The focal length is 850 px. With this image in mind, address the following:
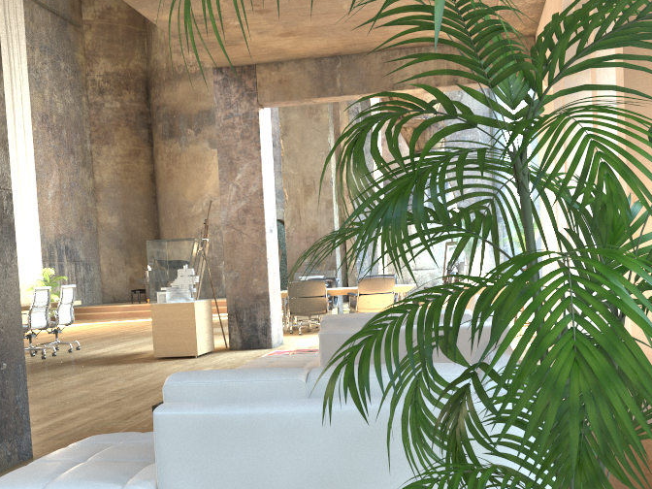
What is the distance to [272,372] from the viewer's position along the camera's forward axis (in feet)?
9.68

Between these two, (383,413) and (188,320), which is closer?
(383,413)

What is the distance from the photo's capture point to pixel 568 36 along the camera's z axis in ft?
5.59

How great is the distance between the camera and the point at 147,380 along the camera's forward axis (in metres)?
8.73

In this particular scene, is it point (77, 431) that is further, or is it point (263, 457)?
point (77, 431)

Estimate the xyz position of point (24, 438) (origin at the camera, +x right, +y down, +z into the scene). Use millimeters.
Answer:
(-1830, 1174, 5065)

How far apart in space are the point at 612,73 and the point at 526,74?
4787mm

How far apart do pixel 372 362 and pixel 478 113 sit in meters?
12.4

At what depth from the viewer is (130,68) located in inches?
1080

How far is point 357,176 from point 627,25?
2.06ft

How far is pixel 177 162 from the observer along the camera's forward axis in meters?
26.2

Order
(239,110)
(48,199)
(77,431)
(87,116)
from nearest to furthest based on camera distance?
(77,431)
(239,110)
(48,199)
(87,116)

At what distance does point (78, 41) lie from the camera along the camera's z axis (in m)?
26.3

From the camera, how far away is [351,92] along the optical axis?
37.8 ft

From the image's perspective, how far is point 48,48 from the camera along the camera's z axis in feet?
79.8

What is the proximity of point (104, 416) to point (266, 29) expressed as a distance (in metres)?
5.33

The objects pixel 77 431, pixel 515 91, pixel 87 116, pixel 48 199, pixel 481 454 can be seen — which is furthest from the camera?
pixel 87 116

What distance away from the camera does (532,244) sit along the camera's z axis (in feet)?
5.86

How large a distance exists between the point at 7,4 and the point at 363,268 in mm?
11815

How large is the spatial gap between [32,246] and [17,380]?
18.1 m

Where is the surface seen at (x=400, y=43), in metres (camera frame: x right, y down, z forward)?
(0.13, -0.36, 1.58)

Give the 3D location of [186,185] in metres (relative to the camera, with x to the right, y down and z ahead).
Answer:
(-4.22, -1.75, 26.04)

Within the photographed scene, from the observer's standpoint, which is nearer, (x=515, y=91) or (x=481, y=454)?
(x=515, y=91)
